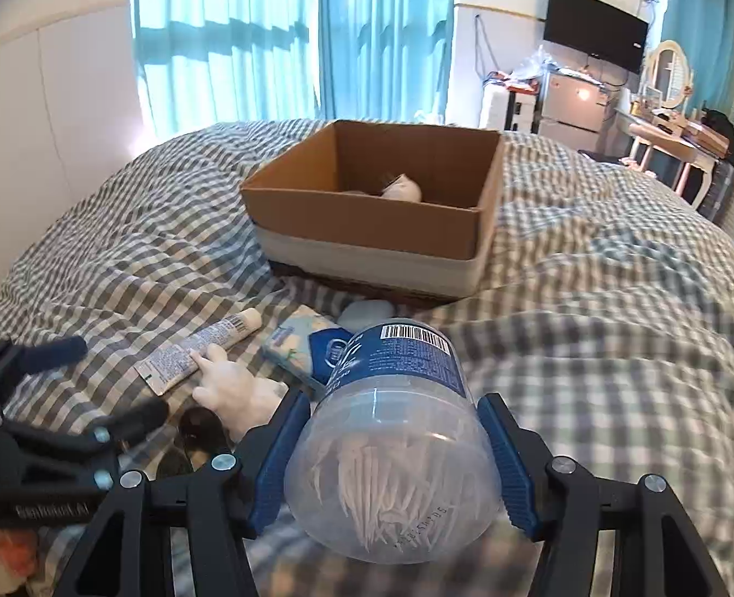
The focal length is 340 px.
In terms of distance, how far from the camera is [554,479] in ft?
0.205

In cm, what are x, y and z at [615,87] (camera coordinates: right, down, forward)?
(161.7, -145.6, 146.4)

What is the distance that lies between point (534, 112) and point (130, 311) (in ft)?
6.780

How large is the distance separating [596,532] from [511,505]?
0.028 metres

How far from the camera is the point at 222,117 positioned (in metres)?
1.234

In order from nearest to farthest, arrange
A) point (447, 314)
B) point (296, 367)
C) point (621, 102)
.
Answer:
point (296, 367)
point (447, 314)
point (621, 102)

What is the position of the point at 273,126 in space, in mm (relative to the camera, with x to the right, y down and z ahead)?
(-236, -422, 732)

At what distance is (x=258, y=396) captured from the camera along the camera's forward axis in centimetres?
20.2

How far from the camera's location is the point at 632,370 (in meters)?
0.149

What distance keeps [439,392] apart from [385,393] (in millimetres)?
16

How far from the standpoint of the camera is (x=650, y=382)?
13.5 cm

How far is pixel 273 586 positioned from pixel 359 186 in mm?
445

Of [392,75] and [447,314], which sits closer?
[447,314]

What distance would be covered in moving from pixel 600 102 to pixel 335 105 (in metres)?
1.807

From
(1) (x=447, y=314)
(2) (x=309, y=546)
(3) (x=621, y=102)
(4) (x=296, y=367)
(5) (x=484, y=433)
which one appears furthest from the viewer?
(3) (x=621, y=102)

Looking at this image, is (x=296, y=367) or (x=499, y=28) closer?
(x=296, y=367)

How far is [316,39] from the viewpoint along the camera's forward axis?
1.788 metres

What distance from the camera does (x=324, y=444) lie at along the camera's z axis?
7.9 cm

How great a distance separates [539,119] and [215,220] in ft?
6.280

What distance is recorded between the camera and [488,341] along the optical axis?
23.5 centimetres

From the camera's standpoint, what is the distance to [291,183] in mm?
359

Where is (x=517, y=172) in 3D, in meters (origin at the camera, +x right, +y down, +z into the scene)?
(0.242, -0.209, 0.487)

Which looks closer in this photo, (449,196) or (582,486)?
(582,486)
